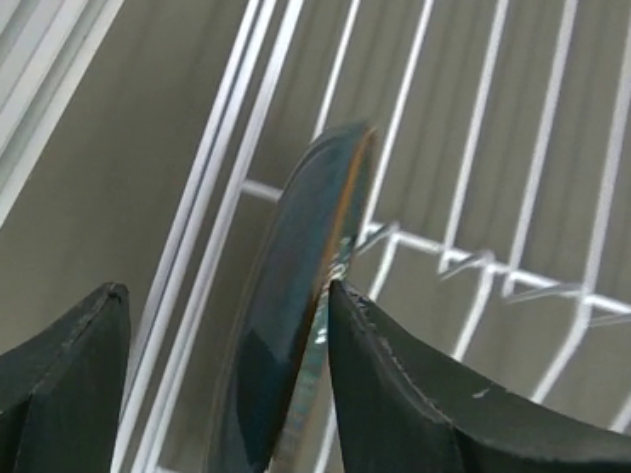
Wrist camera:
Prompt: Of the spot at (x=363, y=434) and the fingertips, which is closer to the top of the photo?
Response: the fingertips

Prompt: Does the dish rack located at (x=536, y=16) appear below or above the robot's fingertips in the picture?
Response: above

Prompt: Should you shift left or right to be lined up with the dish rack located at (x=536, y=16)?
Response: right

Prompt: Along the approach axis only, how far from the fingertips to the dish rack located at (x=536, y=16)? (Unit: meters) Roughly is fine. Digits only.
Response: 0.18

